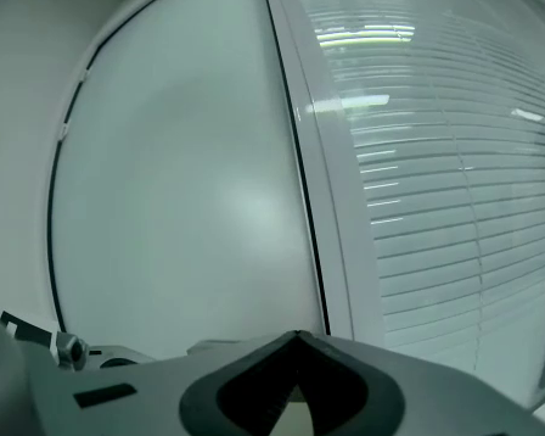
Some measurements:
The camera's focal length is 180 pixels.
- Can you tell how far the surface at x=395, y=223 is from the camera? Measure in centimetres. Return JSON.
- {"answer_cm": 17.6}
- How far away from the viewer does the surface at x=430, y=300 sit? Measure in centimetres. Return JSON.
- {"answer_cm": 15.4}
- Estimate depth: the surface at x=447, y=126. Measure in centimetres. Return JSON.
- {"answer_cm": 17.3}
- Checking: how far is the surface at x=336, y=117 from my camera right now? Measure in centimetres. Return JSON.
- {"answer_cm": 19.5}
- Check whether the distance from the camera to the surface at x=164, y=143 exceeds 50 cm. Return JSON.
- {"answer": false}
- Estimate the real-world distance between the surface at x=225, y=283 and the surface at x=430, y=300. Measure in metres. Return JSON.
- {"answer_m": 0.262}
